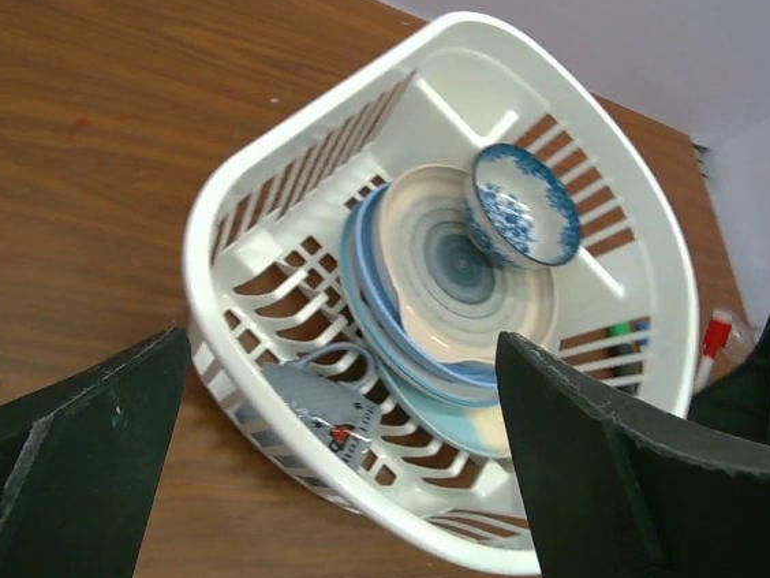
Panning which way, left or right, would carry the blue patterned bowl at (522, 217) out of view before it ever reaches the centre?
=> left
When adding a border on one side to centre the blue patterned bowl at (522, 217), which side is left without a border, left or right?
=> left
